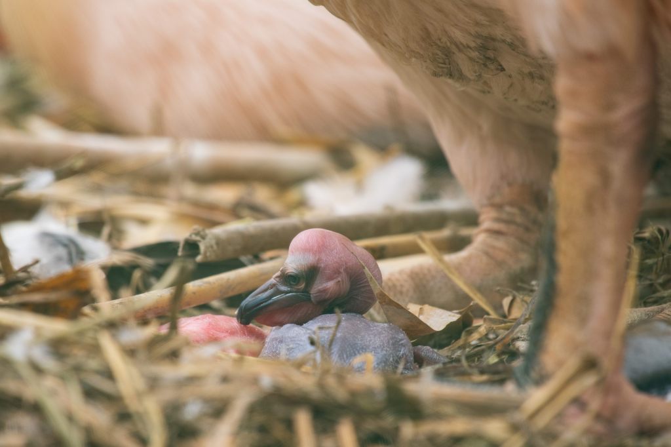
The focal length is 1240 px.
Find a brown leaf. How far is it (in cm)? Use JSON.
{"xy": [417, 318], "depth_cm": 50.9}
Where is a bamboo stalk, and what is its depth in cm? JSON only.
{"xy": [289, 227], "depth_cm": 60.7}
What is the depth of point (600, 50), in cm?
41.5
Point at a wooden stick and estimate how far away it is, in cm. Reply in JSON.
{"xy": [259, 277], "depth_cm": 56.7}
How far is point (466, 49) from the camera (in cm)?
51.8
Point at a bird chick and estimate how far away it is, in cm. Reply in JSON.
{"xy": [343, 343], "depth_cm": 47.5}
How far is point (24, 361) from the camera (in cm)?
40.6
